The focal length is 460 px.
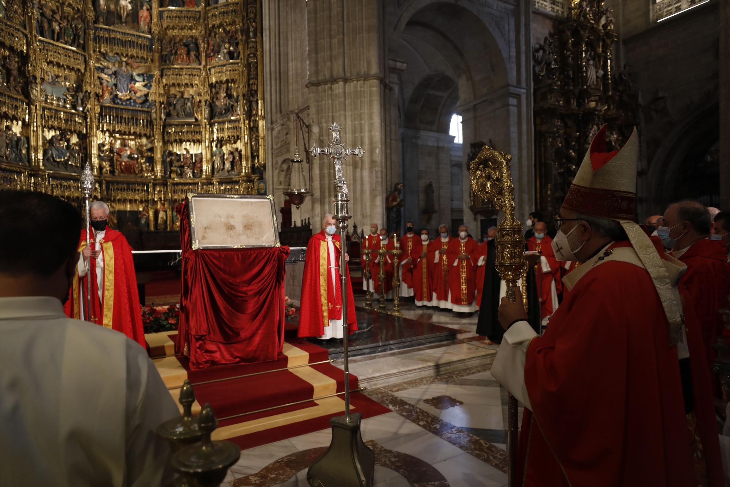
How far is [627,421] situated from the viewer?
1.61 meters

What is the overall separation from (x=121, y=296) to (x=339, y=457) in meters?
3.36

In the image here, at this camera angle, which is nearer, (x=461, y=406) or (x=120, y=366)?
(x=120, y=366)

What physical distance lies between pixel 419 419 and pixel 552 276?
4536 mm

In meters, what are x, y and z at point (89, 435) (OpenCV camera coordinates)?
(-0.56, 0.39, 0.94)

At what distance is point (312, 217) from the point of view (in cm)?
1274

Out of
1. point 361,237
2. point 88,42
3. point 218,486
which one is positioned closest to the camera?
point 218,486

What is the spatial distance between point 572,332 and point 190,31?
62.9 ft

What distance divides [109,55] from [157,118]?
2667mm

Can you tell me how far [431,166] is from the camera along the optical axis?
68.6 feet

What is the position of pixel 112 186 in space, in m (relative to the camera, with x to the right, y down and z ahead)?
(-8.71, -1.96, 15.91)

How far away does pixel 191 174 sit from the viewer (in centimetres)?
1695

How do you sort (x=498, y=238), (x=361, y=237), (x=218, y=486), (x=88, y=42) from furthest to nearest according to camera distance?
1. (x=88, y=42)
2. (x=361, y=237)
3. (x=498, y=238)
4. (x=218, y=486)

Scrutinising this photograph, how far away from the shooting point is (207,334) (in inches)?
187

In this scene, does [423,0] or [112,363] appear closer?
[112,363]

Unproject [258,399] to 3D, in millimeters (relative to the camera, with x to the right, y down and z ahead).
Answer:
(-975, 1423, 4203)

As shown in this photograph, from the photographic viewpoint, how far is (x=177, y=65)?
17.1 m

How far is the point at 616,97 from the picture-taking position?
674 inches

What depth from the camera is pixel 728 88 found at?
8.94 meters

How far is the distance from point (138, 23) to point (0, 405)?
19750 millimetres

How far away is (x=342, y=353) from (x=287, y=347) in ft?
2.23

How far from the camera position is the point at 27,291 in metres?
0.99

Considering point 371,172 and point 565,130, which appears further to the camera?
point 565,130
